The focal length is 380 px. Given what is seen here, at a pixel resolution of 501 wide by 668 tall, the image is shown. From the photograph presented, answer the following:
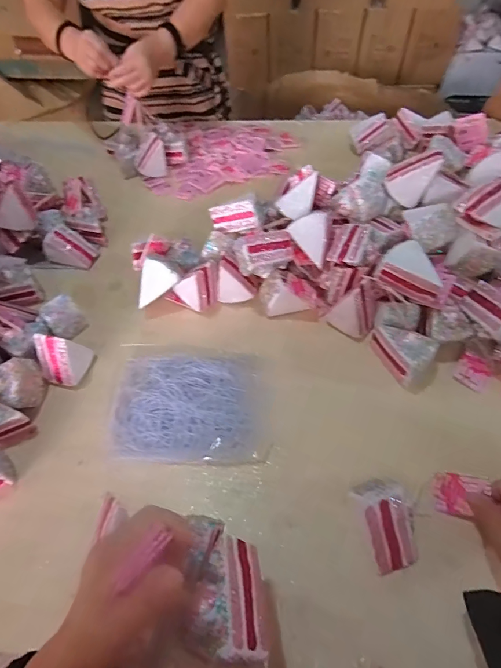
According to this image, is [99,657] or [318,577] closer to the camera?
[99,657]

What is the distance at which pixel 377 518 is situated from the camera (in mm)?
421

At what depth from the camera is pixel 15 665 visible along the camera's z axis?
270 millimetres

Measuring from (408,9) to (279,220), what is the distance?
85.03 inches

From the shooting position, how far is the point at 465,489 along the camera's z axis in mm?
466

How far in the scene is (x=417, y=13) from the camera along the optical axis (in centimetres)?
200.7

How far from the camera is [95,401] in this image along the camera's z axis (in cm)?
57.1

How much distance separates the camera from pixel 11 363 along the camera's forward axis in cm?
53.6

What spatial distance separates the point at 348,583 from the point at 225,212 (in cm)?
57.6

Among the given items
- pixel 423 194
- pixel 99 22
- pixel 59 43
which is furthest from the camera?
pixel 99 22

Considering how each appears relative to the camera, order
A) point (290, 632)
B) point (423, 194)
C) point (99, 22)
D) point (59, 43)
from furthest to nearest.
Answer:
point (99, 22), point (59, 43), point (423, 194), point (290, 632)

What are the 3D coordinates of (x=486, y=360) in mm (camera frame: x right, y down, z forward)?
(369, 40, 600)

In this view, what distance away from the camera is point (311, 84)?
65.26 inches

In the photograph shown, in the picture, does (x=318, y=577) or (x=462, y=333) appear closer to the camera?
(x=318, y=577)

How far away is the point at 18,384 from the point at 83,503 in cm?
18.6

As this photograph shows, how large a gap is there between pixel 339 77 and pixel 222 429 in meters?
1.70

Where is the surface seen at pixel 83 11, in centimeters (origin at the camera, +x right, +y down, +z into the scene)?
(-46.5, -89.7, 105.2)

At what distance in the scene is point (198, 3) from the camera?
0.92m

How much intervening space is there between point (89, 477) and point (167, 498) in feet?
0.37

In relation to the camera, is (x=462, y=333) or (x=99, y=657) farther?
(x=462, y=333)

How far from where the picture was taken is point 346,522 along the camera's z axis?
18.67 inches

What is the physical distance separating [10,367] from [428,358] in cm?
58.7

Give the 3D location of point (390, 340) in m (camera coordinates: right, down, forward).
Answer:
(0.203, 0.009, 0.556)
